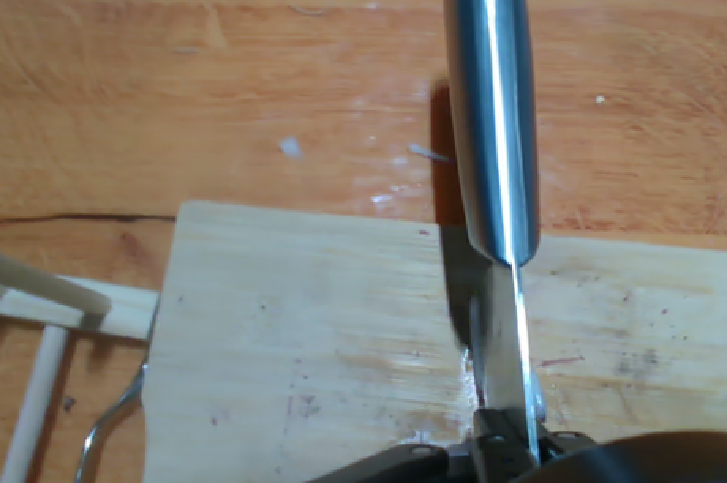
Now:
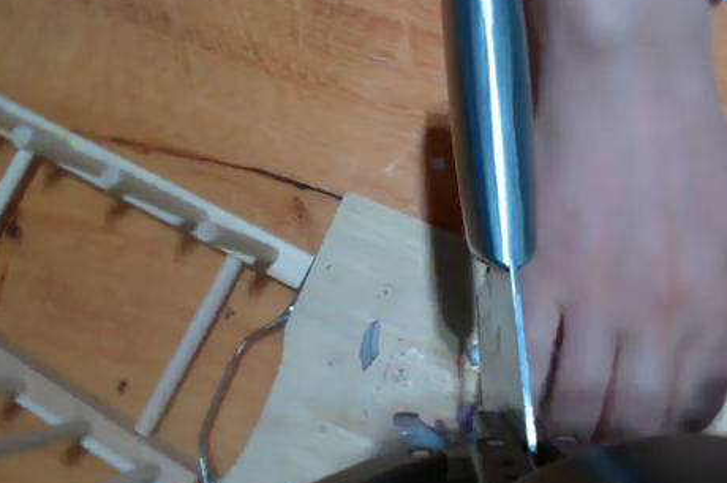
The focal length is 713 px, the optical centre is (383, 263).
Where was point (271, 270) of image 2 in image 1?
[105, 326]
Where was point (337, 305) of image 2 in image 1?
[204, 342]
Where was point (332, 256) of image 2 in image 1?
[182, 284]
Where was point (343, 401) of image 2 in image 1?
[244, 465]
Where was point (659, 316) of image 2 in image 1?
moved
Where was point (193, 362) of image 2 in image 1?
[34, 482]
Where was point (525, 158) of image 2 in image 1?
moved
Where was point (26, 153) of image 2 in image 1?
out of view
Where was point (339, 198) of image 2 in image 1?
[179, 220]
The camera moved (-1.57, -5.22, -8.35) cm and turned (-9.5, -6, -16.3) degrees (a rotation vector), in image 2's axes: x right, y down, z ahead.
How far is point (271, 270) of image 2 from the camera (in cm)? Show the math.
Match in image 1: (105, 326)
Lens distortion: small
Without the rotation = (105, 326) rotated by (9.5, 6, 16.3) degrees = (196, 141)
Parallax in y = 141 - 270 = -129 px
Pixels from centre = 141 - 263 = -122 px
Depth = (focal length * move down - pixels from centre * move ahead) / parallax = (713 * (-5.22) - (-122) * (-8.35)) / (-129) = (-3721.86 - 1018.7) / (-129) = -4740.56 / (-129) = 36.7 cm
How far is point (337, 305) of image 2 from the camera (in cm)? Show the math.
Match in image 1: (204, 342)
Lens distortion: small
Without the rotation = (204, 342) rotated by (9.5, 6, 16.3) degrees = (283, 183)
Parallax in y = 183 - 305 = -122 px
Pixels from centre = 183 - 263 = -80 px
Depth = (focal length * move down - pixels from centre * move ahead) / parallax = (713 * (-5.22) - (-80) * (-8.35)) / (-122) = (-3721.86 - 668) / (-122) = -4389.86 / (-122) = 36.0 cm
